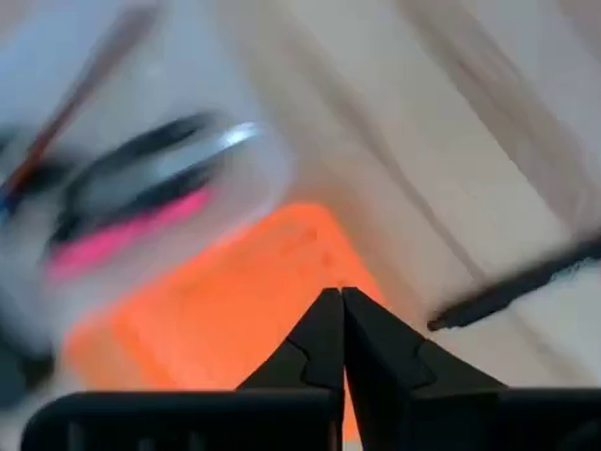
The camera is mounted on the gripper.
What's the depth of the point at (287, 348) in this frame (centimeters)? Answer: 7.1 cm
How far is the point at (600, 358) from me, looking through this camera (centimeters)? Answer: 20.6 cm
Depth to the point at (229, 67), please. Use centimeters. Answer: 20.6 cm
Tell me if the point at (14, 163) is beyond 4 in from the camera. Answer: yes
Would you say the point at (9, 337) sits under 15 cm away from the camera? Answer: no
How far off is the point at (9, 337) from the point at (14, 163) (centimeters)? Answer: 13.5 cm
